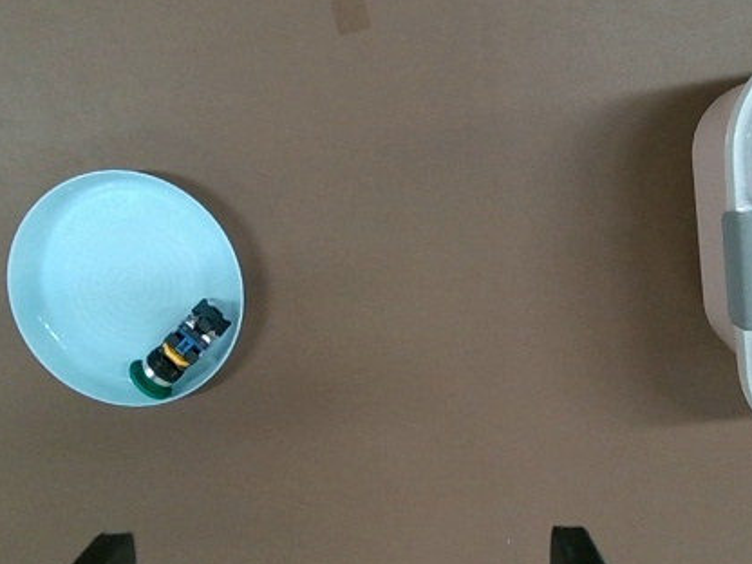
**Question:** How far does the light blue plate lie from the point of view of this shot, in cm? Leave out the unit.
**Answer:** 54.2

**Question:** I'd like to know the width of the light blue plate. (Unit: cm) Leave out the unit.
**Answer:** 18.5

